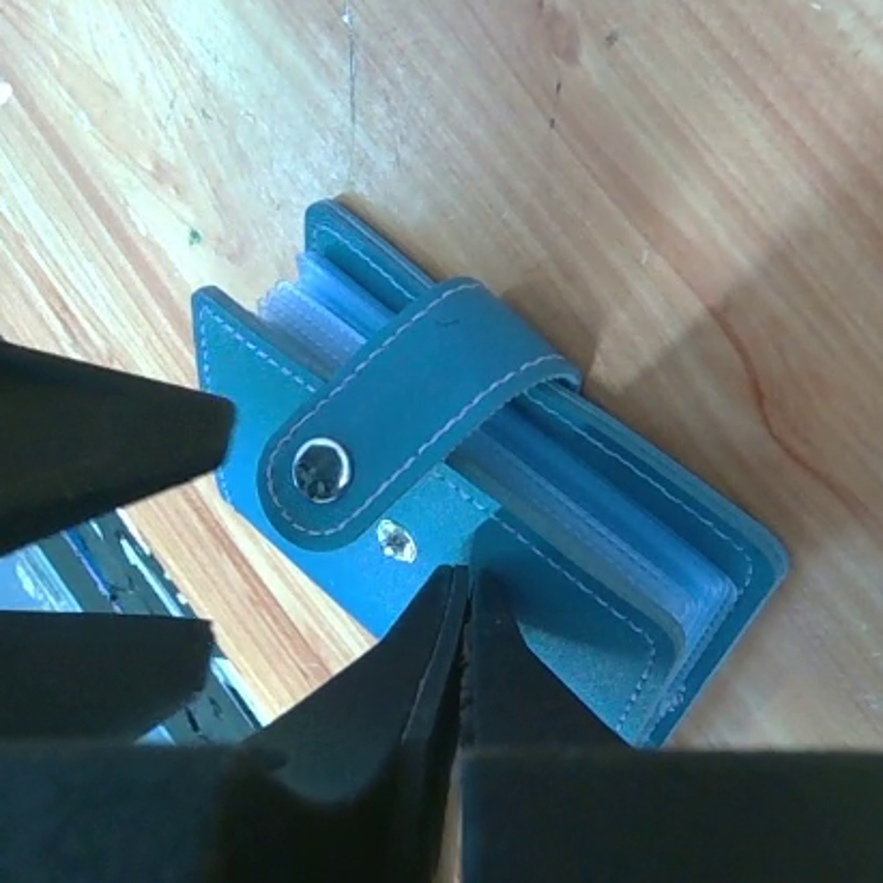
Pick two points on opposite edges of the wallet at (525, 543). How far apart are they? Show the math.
Physical size ~ 9.9 cm
Endpoints: (258, 312), (696, 691)
Size in pixels = sqrt((696 - 258)**2 + (691 - 312)**2) = 579 px
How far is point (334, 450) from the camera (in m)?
0.134
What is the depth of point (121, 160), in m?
0.215
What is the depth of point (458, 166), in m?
0.143
